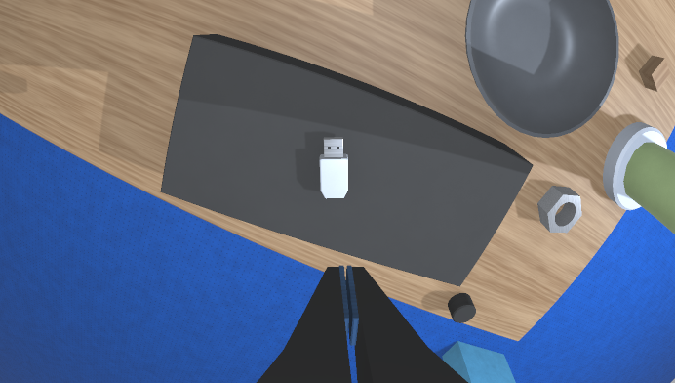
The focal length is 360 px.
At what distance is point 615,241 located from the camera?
141.9 centimetres

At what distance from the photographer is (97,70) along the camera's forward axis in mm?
243

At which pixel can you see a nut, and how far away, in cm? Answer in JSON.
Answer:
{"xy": [566, 212], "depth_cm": 30.0}

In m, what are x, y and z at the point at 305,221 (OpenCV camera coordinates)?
(-0.022, 0.021, 0.247)

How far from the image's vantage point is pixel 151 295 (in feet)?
4.878

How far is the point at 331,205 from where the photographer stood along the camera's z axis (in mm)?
242

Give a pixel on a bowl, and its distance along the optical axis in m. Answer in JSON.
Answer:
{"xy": [541, 42], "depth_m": 0.239}

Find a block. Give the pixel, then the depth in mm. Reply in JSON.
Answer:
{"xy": [655, 72], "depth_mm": 230}

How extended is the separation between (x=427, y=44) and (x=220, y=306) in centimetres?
152.8

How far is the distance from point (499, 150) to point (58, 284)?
212.3 cm

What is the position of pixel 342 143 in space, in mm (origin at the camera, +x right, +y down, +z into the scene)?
(3, -29, 216)

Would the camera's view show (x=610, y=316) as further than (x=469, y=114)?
Yes

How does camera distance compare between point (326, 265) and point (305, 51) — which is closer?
point (305, 51)

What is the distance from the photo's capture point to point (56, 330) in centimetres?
165.8

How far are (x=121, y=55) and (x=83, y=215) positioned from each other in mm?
1437

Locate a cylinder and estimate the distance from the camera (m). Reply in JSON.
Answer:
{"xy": [461, 308], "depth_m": 0.328}

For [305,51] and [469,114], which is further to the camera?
[469,114]

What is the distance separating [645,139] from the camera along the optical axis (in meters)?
0.256

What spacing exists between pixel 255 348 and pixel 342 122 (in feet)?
5.518

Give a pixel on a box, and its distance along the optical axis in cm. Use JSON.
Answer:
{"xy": [393, 149], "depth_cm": 22.6}

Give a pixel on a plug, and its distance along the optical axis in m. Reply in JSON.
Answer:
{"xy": [334, 168], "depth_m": 0.219}

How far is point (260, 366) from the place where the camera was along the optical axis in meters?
1.695

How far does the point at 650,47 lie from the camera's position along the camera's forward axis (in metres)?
0.237
